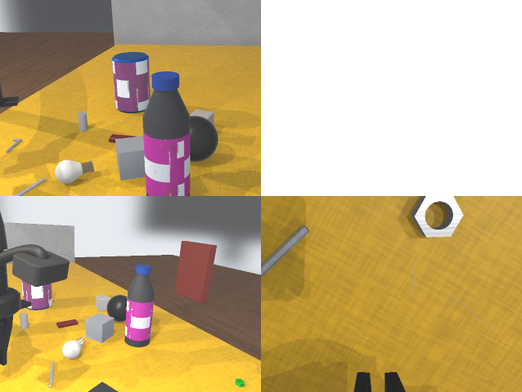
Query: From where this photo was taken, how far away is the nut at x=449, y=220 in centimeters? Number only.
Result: 16.6
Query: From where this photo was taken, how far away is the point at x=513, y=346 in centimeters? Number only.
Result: 19.6
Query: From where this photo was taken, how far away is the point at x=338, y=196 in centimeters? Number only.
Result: 16.4
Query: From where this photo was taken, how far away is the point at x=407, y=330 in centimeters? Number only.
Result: 18.6
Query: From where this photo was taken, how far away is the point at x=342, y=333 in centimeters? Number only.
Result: 18.3
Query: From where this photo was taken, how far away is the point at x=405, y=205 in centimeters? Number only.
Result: 16.9
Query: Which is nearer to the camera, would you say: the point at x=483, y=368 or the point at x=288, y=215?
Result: point at x=288, y=215
